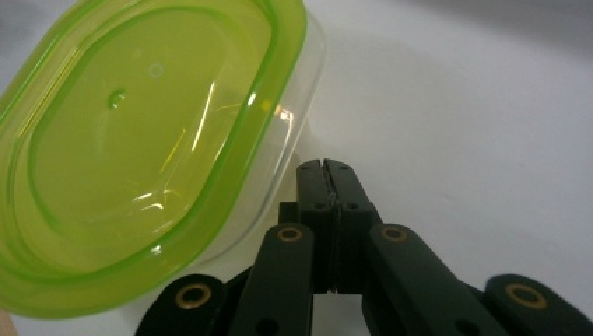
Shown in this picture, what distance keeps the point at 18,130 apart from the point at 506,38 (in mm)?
261

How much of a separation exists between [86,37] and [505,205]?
25.1 centimetres

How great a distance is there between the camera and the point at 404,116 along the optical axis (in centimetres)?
12.2

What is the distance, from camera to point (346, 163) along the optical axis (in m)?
0.122

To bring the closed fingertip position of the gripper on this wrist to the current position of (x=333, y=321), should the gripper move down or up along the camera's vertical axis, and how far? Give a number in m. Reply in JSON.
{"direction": "down", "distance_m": 0.046}

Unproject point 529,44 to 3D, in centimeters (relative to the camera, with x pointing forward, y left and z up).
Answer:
(11.9, -9.2, 4.9)

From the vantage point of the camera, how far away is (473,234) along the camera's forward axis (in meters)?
0.101

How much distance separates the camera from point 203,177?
12.7cm

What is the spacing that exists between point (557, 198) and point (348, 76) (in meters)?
0.088

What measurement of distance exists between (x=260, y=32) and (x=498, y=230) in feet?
0.450

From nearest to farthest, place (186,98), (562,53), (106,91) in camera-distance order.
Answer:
(562,53)
(186,98)
(106,91)

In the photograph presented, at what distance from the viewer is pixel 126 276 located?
0.371 feet

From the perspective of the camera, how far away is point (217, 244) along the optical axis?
112 millimetres

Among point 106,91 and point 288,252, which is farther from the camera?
point 106,91

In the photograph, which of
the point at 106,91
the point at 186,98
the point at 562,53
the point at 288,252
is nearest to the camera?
the point at 288,252

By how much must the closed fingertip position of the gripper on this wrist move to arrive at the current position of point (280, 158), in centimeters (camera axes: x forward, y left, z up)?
(0.8, 1.5, 1.0)

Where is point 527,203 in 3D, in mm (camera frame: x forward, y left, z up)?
(100, -77, -12)

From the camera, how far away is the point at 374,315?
70 mm

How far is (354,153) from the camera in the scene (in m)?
0.123

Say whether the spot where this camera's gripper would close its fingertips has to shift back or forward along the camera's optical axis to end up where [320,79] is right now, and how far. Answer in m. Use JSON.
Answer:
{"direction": "forward", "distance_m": 0.025}

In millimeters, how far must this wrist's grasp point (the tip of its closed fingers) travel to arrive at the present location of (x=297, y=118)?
30

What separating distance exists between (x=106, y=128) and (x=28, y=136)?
57 mm

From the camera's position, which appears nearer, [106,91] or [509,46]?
[509,46]

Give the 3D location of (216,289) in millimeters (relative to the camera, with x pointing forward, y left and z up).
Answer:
(56, 15, -23)

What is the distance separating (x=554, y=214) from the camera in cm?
9.7

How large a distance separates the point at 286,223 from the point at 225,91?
0.304 ft

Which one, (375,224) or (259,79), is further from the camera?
(259,79)
